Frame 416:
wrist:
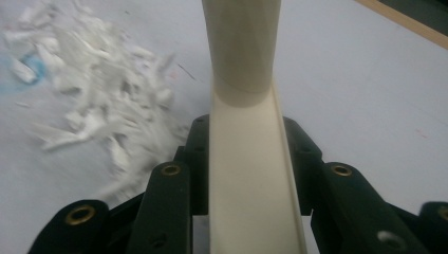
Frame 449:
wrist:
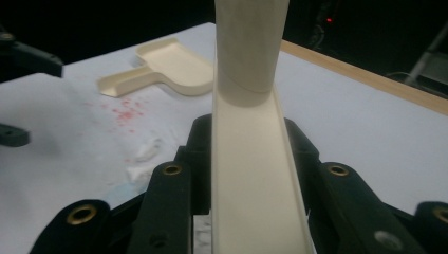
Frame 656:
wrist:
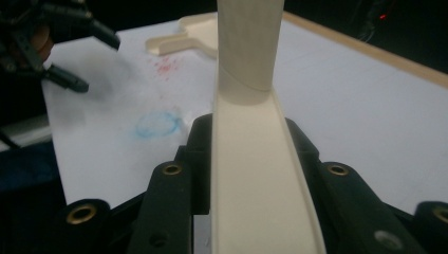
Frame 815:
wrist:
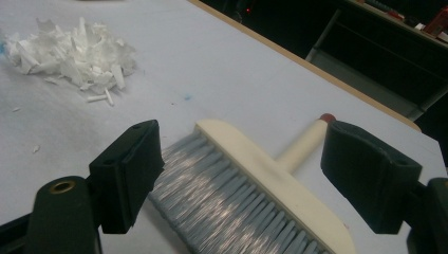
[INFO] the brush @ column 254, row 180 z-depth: 7.8 in.
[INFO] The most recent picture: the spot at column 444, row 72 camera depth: 47.5 in.
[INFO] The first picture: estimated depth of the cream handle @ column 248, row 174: 3.0 in.
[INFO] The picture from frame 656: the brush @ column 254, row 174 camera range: 2.9 in.
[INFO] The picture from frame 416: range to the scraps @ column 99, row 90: 6.7 in.
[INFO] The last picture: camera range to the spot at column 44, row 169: 6.2 in.
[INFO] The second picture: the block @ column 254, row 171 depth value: 3.0 in.
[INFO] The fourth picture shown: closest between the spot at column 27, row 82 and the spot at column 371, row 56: The spot at column 27, row 82.
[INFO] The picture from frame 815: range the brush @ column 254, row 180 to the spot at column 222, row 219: 1.9 in.
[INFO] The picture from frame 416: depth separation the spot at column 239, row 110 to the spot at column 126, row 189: 1.8 in.
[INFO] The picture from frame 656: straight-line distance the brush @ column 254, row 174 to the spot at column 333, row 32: 22.5 in.
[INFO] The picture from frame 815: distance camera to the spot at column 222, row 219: 6.5 in.
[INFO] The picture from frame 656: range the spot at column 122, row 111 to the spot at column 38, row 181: 4.5 in.
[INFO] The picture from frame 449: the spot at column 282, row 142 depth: 3.3 in.
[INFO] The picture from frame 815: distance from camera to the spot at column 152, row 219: 6.2 in.
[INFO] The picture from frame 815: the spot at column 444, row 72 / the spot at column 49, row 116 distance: 66.1 in.
